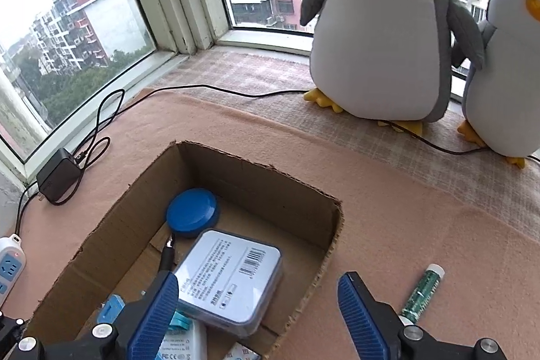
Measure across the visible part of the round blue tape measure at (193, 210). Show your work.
Physical size ≈ 5.0 cm
Endpoints: (168, 226), (215, 198)
Size in pixels = √((215 - 168)² + (226 - 198)²) = 55 px
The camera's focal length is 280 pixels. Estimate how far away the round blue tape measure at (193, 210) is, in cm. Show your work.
Depth = focal length × physical size / size in pixels = 280 × 5.0 / 55 = 25.5 cm
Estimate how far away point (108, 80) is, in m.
0.45
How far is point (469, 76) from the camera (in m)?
0.23
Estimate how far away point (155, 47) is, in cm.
50.1
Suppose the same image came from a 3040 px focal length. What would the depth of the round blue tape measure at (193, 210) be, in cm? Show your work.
Depth = focal length × physical size / size in pixels = 3040 × 5.0 / 55 = 276.4 cm
